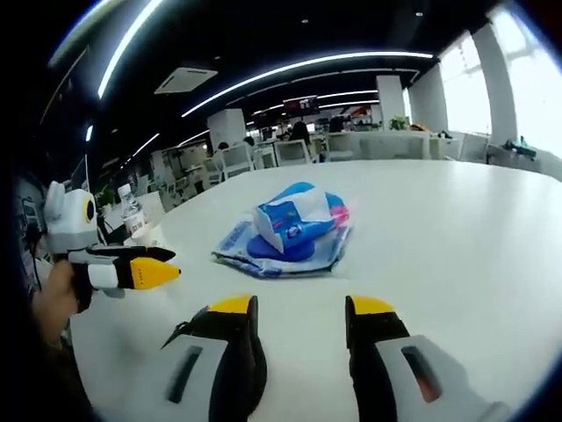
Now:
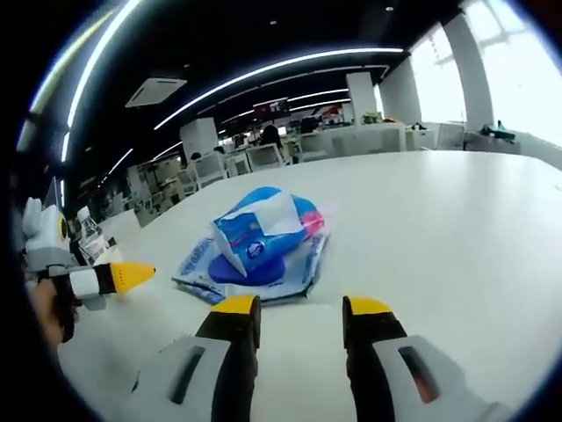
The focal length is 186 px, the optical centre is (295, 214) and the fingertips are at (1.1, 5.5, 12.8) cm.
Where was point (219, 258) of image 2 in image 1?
[257, 238]
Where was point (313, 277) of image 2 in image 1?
[338, 256]
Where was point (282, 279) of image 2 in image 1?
[311, 257]
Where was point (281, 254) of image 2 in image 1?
[312, 238]
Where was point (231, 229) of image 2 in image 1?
[273, 214]
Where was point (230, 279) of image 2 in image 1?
[268, 254]
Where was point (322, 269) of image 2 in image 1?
[345, 252]
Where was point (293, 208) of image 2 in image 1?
[325, 202]
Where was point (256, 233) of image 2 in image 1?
[294, 219]
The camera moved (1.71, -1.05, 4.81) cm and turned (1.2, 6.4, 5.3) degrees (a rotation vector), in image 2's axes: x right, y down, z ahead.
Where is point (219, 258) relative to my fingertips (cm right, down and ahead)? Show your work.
Match in image 1: (257, 238)
Lens distortion: too large to triangulate
Depth: about 26.8 cm
Right of the camera: about -11.8 cm
Down from the camera: about 6.9 cm
From the fingertips = (right, down, depth) - fingertips = (-11.8, 6.9, 26.8) - (1.1, 5.5, 12.8) = (-12.9, 1.4, 14.0) cm
Is that point where the fingertips would close? no
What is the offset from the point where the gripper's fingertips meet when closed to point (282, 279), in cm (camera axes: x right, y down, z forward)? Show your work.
Match in image 1: (311, 257)
Lens distortion: small
Without the rotation = (311, 257) rotated by (-1.2, -6.4, -5.3) degrees = (294, 260)
Disparity in y = 260 - 279 = -19 px
Pixels from centre = 260 - 214 = 46 px
Depth = (focal length * move down - pixels from centre * move ahead) / disparity = (186 * (-1.05) - 46 * 4.81) / (-19) = (-195.3 - 221.26) / (-19) = -416.56 / (-19) = 21.9 cm
Right of the camera: about -1.6 cm
Down from the camera: about 7.9 cm
From the fingertips = (right, down, depth) - fingertips = (-1.6, 7.9, 21.9) - (1.1, 5.5, 12.8) = (-2.7, 2.4, 9.1) cm
Is that point where the fingertips would close? no
